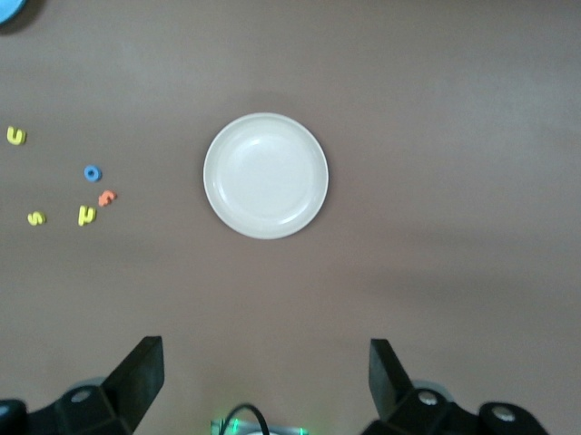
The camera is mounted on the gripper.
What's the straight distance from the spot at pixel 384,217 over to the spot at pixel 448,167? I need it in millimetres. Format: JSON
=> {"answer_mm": 129}
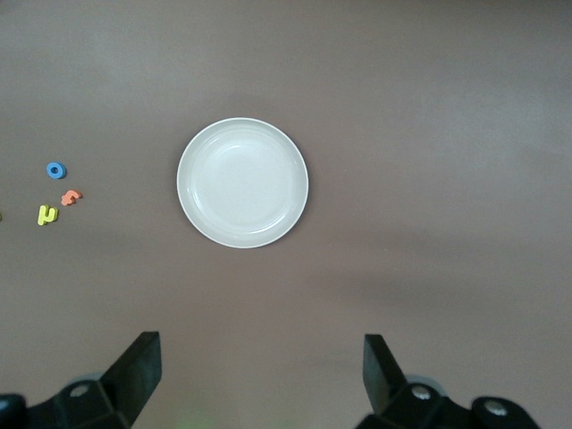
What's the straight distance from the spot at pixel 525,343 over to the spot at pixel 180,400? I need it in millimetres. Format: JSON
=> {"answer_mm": 627}
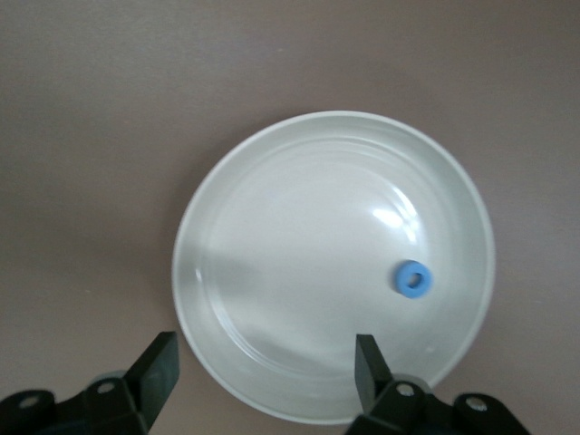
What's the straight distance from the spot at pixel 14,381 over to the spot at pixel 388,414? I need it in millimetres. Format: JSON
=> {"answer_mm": 257}
